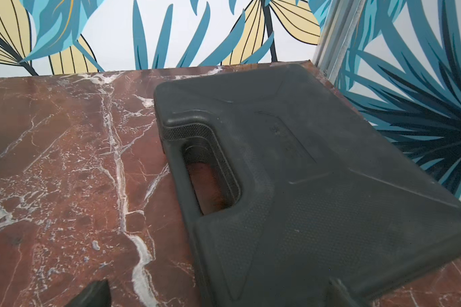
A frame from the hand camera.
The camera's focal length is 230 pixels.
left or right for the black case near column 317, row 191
Right.
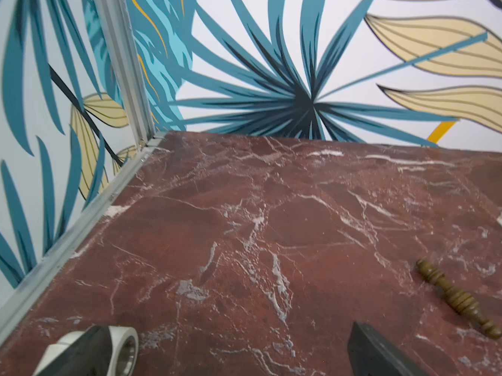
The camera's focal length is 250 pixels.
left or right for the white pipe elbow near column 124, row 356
Left.
